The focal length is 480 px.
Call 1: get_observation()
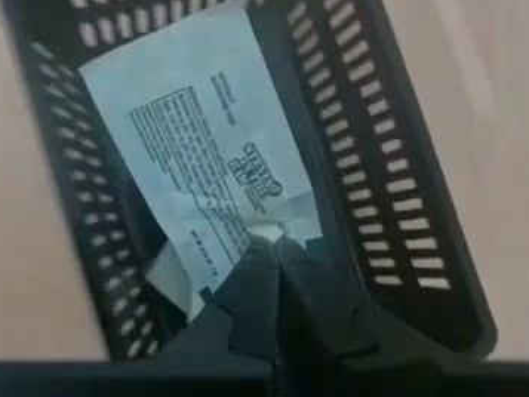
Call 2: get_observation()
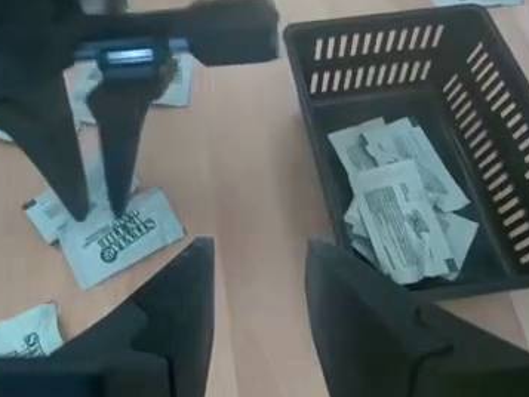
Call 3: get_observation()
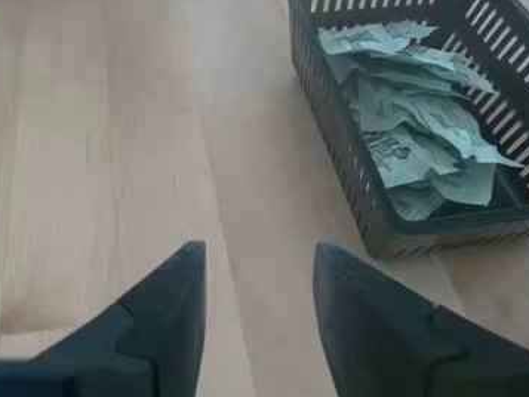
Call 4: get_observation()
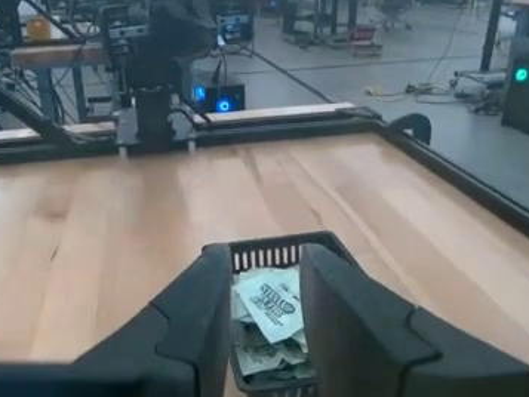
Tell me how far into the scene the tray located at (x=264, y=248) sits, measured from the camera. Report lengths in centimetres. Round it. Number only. 40
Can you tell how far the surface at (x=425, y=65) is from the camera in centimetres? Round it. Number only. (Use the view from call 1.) 22
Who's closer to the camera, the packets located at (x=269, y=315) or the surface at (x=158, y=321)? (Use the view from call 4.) surface at (x=158, y=321)
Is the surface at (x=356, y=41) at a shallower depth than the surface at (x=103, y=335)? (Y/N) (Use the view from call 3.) N
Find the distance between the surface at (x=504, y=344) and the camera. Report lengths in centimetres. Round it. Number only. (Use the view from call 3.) 7
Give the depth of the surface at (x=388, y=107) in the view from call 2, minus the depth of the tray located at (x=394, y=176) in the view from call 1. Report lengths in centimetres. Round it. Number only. 13
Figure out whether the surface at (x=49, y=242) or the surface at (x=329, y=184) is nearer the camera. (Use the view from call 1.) surface at (x=49, y=242)
